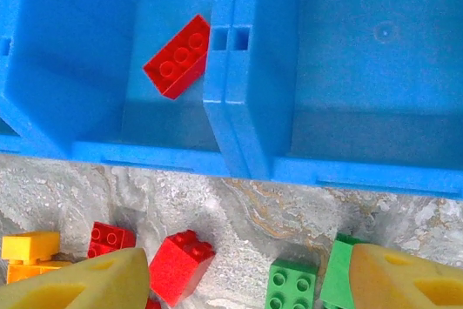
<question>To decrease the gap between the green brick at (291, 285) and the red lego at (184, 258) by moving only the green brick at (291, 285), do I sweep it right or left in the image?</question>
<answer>left</answer>
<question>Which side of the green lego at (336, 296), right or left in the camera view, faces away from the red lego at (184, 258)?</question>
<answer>right</answer>
